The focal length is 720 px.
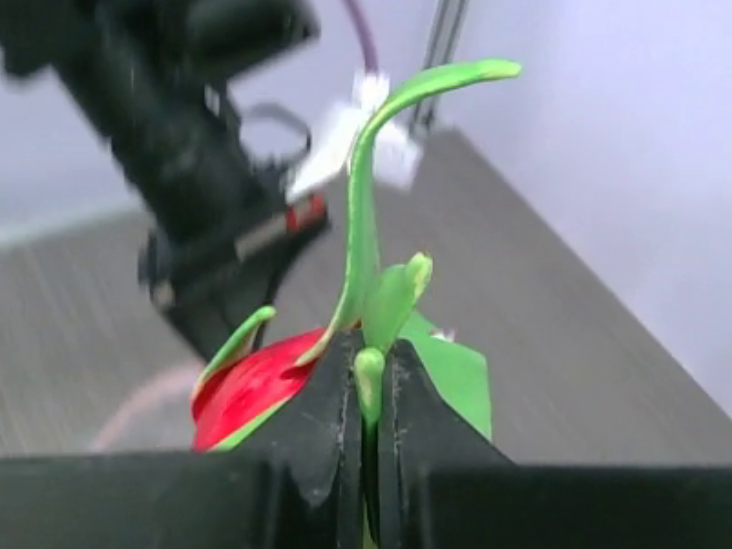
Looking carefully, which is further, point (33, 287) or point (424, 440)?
point (33, 287)

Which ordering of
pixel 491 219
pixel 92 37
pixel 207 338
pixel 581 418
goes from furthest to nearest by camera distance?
pixel 491 219
pixel 581 418
pixel 207 338
pixel 92 37

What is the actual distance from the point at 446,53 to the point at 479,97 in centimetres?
8.0

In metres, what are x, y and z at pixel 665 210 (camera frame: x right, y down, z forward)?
(0.335, -0.072, 0.786)

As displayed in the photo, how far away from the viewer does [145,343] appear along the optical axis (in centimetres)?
73.6

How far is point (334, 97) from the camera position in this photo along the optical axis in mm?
994

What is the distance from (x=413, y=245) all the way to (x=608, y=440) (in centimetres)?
32.2

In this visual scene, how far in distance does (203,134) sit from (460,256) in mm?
580

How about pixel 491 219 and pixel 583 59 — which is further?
pixel 491 219

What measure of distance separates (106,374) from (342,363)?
0.638m

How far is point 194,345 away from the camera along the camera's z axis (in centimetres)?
39.3

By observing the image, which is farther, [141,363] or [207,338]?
[141,363]

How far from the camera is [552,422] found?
29.50 inches

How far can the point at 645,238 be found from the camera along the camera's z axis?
821mm

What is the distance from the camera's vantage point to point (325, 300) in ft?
2.654

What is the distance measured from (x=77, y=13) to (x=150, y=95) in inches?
1.92

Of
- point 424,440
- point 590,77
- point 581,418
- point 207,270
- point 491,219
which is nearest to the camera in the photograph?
point 424,440

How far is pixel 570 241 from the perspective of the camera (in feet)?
3.052

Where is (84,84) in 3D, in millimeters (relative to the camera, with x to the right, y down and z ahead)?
(-124, -84, 318)

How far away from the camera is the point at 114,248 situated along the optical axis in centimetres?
80.9

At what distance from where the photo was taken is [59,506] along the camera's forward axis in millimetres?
35

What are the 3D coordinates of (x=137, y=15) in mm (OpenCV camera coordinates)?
(-98, -111, 308)

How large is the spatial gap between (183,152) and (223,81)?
0.039 meters
